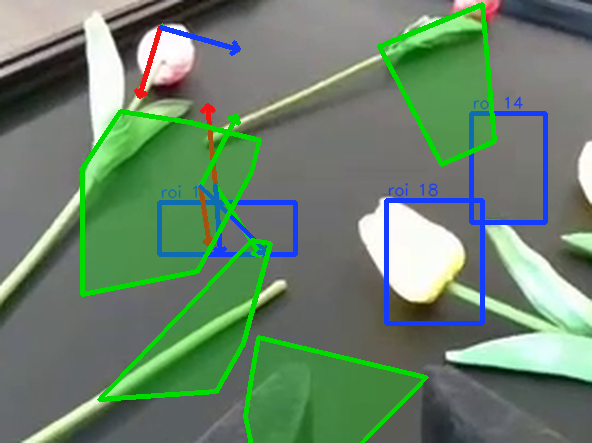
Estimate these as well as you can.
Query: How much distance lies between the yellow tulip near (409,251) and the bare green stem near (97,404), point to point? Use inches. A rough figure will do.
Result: about 5 inches
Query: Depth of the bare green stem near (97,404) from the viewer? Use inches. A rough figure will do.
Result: about 9 inches
